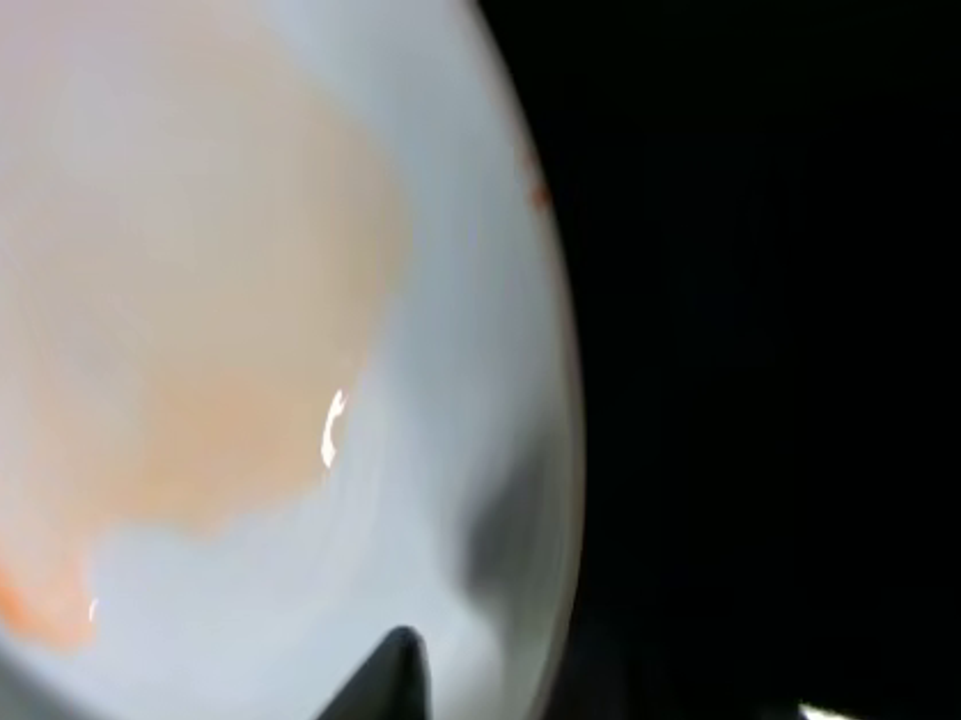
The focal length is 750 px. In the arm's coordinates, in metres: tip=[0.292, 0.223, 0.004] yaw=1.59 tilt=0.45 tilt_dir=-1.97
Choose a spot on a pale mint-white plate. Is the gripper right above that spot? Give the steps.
Pale mint-white plate: at (430, 542)
Where the gripper would land: (546, 628)
Error right in the picture: about -0.020 m
Error up in the picture: about 0.010 m
Picture right, in the arm's axes = (cos(yaw), sin(yaw)) = (cos(1.59), sin(1.59)) = (-0.019, 1.000)
Picture up, in the arm's axes = (-sin(yaw), cos(yaw)) = (-1.000, -0.019)
Move = error right * picture right + error up * picture up = -0.020 * (-0.019, 1.000) + 0.010 * (-1.000, -0.019) = (-0.010, -0.020) m
Target = tip + move = (0.292, 0.223) + (-0.010, -0.020) = (0.282, 0.203) m
Length of the move = sqrt((-0.010)^2 + (-0.020)^2) = 0.022 m
Lined up (within 0.02 m)? 0.022 >= 0.02, so no
